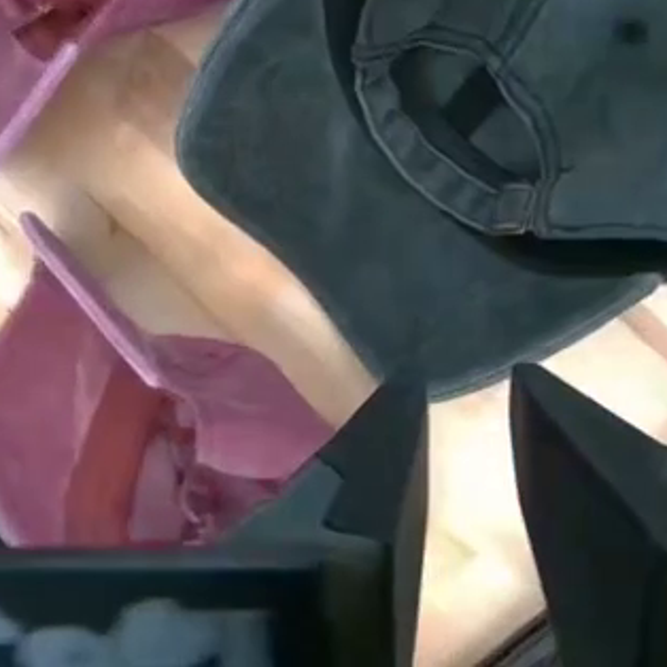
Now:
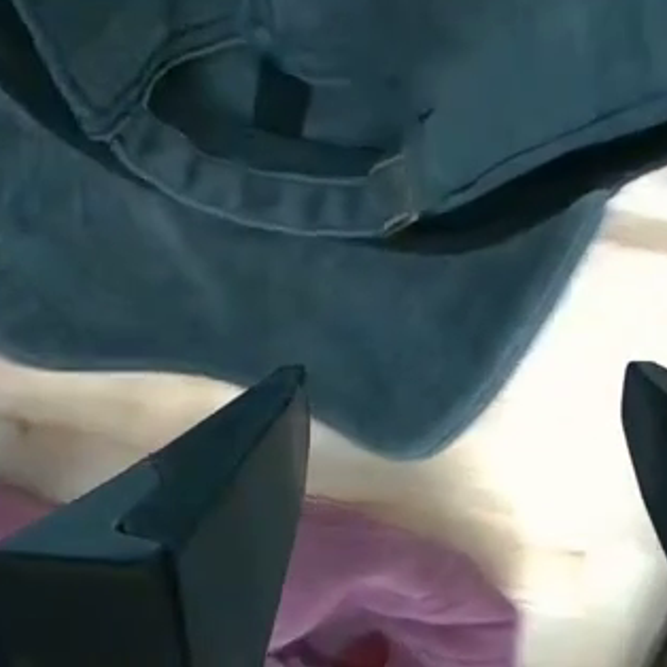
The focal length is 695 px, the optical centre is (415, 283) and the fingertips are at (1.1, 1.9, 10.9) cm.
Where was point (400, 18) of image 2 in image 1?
[583, 99]
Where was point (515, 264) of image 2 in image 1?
[568, 297]
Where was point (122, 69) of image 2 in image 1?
[396, 30]
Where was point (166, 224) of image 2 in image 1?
[343, 142]
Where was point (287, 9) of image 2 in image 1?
[524, 55]
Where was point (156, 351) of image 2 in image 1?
[268, 226]
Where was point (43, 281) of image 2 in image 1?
[242, 130]
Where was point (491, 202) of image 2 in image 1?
[580, 247]
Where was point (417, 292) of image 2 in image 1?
[485, 284]
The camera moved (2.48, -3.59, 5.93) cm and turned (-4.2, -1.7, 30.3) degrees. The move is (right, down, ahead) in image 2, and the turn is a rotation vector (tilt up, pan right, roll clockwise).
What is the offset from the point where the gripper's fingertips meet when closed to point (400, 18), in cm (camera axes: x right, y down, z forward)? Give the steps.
Match in image 1: (583, 99)
Lens distortion: small
With the camera's turn undone = (583, 99) rotated by (4.2, 1.7, -30.3) degrees = (475, -23)
Parallax in x = 475 - 400 = 75 px
Pixels from centre = 475 - 415 = 60 px
Depth = (focal length * move right - pixels from centre * move ahead) / parallax = (695 * 2.48 - 60 * 5.93) / 75 = (1723.6 - 355.8) / 75 = 1367.8 / 75 = 18.2 cm
Right of the camera = (x - centre x) * depth / focal length = (400 - 415) * 18.2 / 695 = -0.4 cm
Down from the camera = (y - centre y) * depth / focal length = (18 - 283) * 18.2 / 695 = -6.9 cm
From the fingertips = (right, down, depth) - fingertips = (-0.4, -6.9, 18.2) - (1.1, 1.9, 10.9) = (-1.5, -8.8, 7.3) cm
Between the fingers? no
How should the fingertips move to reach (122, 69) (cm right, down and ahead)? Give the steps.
Match in image 1: (396, 30)
Lens distortion: small
With the camera's turn undone = (396, 30) rotated by (4.2, 1.7, -30.3) degrees = (274, 14)
Parallax in x = 274 - 122 = 152 px
Pixels from centre = 274 - 415 = -141 px
Depth = (focal length * move right - pixels from centre * move ahead) / parallax = (695 * 2.48 - (-141) * 5.93) / 152 = (1723.6 - (-836.13)) / 152 = 2559.73 / 152 = 16.8 cm
Right of the camera = (x - centre x) * depth / focal length = (122 - 415) * 16.8 / 695 = -7.1 cm
Down from the camera = (y - centre y) * depth / focal length = (69 - 283) * 16.8 / 695 = -5.2 cm
From the fingertips = (right, down, depth) - fingertips = (-7.1, -5.2, 16.8) - (1.1, 1.9, 10.9) = (-8.2, -7.1, 5.9) cm
Between the fingers? no
